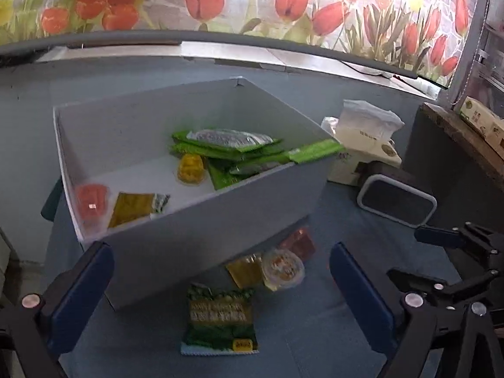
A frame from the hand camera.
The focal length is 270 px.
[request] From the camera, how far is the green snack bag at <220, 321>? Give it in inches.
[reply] 8.5 inches.
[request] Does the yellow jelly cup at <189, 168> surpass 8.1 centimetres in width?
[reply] No.
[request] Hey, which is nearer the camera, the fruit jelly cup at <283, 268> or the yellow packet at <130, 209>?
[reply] The fruit jelly cup.
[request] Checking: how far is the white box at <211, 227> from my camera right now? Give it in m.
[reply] 0.220 metres.
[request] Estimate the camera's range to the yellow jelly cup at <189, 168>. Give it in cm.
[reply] 36.9 centimetres.
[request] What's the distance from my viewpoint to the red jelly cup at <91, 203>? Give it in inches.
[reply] 12.0 inches.
